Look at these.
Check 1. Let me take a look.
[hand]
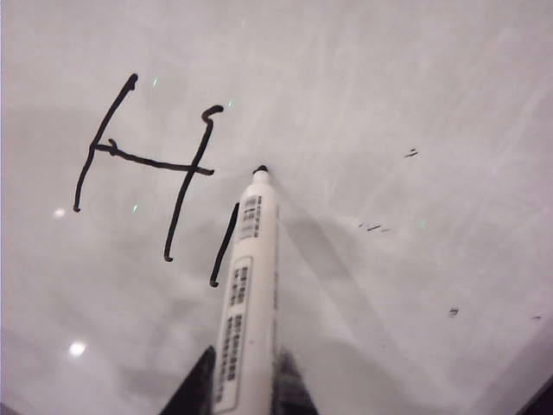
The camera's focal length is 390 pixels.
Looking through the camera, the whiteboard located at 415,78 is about 14.3 centimeters away.
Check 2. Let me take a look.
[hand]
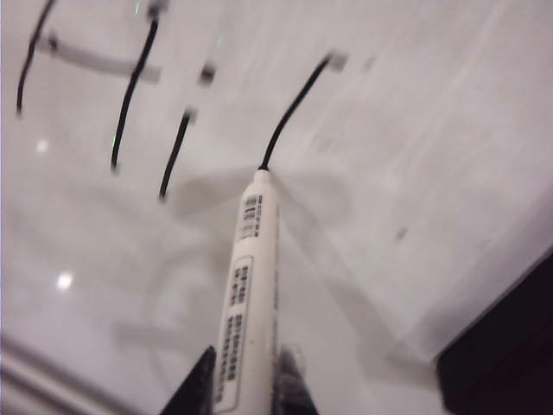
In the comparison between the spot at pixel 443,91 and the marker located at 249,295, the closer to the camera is the marker located at 249,295.
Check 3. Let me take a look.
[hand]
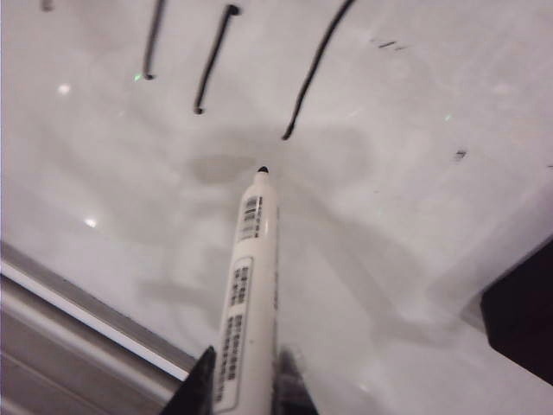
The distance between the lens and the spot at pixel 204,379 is 8.3 centimeters.
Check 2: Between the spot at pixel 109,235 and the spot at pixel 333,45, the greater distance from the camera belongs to the spot at pixel 109,235.
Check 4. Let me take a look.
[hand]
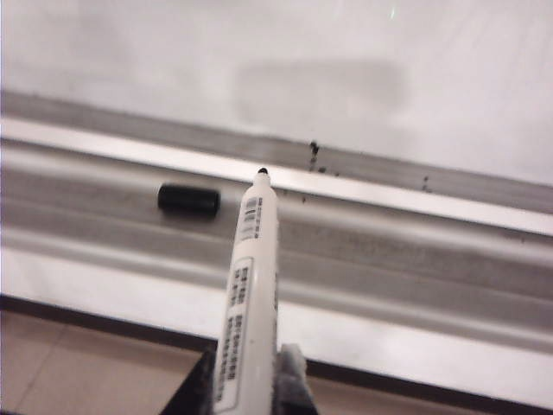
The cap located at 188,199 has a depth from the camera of 21.7 centimeters.
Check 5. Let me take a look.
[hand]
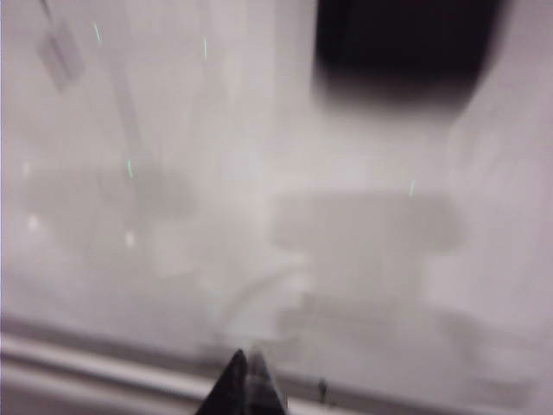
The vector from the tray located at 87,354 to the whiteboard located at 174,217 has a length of 14.4 centimeters.
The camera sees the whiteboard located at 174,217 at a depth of 19.9 centimeters.
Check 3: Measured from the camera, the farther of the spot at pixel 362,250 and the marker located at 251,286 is the spot at pixel 362,250.
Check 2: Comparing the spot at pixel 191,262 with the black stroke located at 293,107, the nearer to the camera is the black stroke located at 293,107.
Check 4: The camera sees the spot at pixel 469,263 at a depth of 21.4 centimeters.
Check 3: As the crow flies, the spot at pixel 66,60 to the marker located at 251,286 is 15.0 centimeters.
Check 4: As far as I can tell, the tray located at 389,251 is 21.5 centimeters from the camera.
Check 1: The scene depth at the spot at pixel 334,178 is 16.3 centimeters.
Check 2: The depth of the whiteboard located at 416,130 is 14.7 centimeters.
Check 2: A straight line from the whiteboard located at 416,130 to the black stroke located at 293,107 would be 4.7 centimeters long.
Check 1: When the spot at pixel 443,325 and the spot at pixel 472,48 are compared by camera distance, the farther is the spot at pixel 443,325.
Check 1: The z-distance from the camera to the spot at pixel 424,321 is 17.4 centimeters.
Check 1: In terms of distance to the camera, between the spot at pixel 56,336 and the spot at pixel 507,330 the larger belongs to the spot at pixel 56,336.
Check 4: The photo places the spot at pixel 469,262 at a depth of 21.4 centimeters.
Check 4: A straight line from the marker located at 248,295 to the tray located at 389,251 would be 13.0 centimeters long.
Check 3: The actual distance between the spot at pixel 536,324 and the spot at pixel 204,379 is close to 13.3 centimeters.
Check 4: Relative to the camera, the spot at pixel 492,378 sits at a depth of 18.2 centimeters.
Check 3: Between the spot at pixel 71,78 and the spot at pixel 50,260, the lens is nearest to the spot at pixel 71,78.
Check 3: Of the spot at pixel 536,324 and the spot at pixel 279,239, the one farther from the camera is the spot at pixel 279,239.
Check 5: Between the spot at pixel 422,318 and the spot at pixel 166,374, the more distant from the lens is the spot at pixel 166,374.
